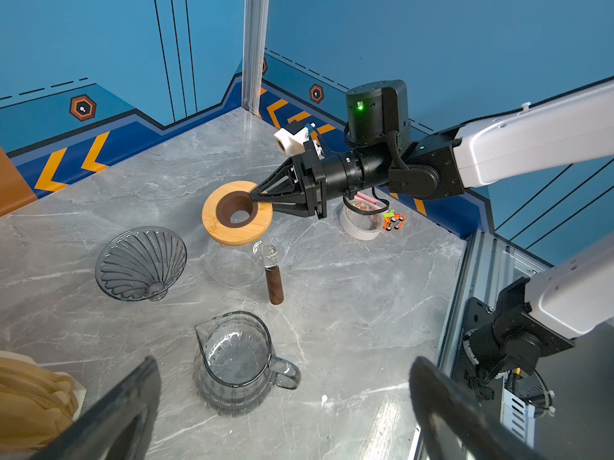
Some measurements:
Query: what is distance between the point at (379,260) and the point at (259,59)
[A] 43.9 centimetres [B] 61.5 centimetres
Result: [B]
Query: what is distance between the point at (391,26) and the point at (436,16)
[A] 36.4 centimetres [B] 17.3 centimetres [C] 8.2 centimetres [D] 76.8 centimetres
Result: [C]
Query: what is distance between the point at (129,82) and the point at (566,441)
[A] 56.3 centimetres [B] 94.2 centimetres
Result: [B]
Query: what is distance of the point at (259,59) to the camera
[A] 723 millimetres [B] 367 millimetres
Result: [A]
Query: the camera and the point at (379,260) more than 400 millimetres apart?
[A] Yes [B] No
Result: [A]
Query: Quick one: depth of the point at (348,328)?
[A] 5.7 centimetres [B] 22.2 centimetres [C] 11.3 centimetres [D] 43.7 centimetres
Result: [D]
